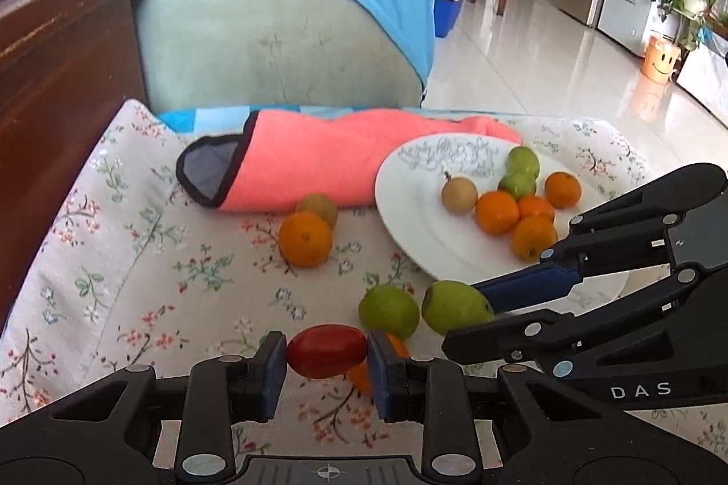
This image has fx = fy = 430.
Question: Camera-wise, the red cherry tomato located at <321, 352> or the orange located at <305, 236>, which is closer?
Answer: The red cherry tomato is in front.

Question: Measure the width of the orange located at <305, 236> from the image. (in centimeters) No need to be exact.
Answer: I'd say 3cm.

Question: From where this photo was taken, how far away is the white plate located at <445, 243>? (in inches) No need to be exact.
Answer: Maybe 11in.

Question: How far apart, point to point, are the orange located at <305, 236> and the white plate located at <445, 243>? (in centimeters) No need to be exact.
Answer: Looks like 9cm.

